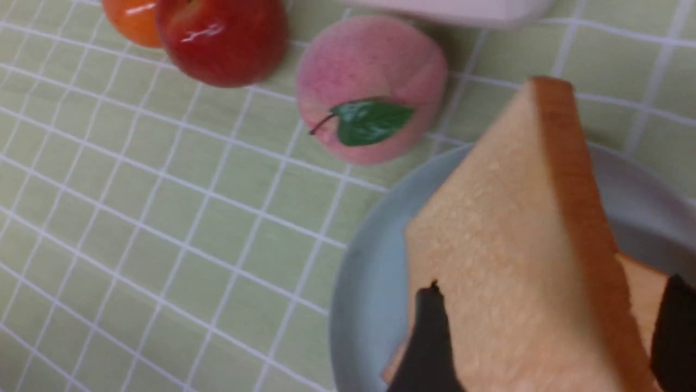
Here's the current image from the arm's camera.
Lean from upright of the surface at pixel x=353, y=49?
74°
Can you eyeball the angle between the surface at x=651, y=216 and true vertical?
61°
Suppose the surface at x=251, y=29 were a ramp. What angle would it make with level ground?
74°
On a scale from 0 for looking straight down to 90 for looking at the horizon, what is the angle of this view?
29°
